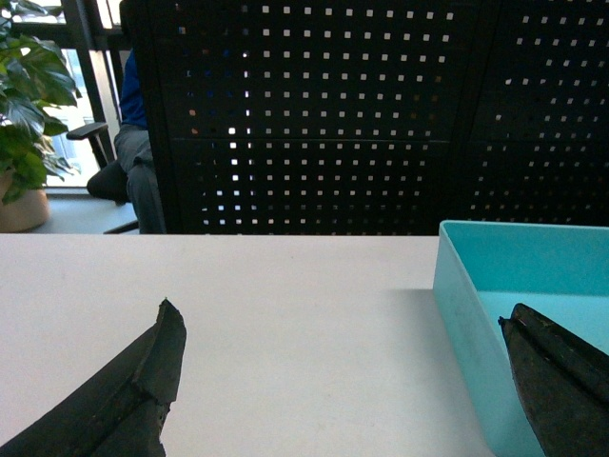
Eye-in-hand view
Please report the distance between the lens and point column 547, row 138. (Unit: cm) 82.3
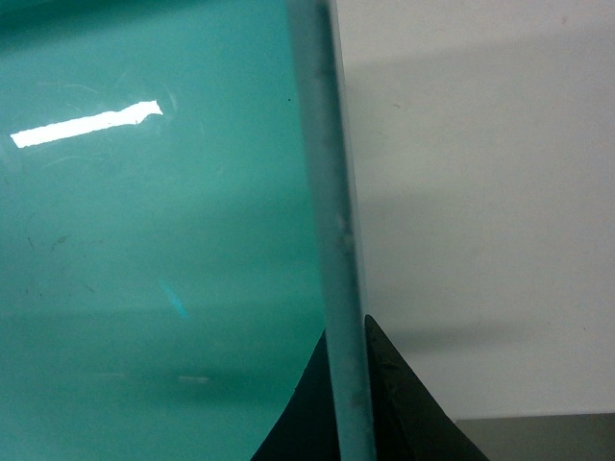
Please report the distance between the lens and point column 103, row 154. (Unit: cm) 16.2
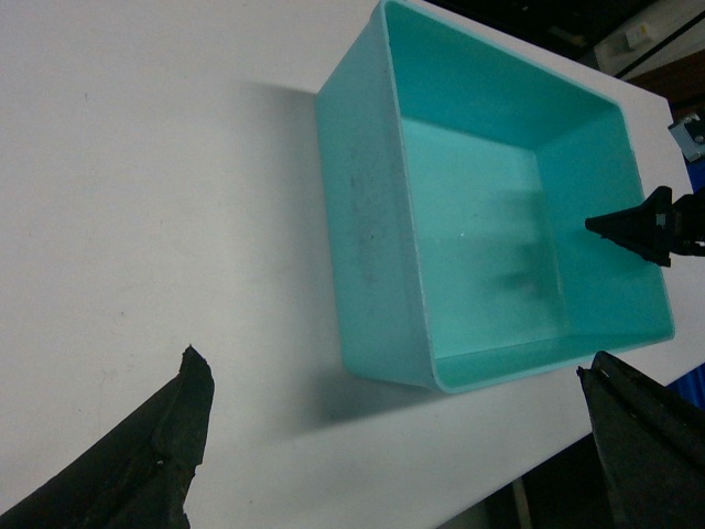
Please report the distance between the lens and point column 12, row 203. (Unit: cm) 21.7
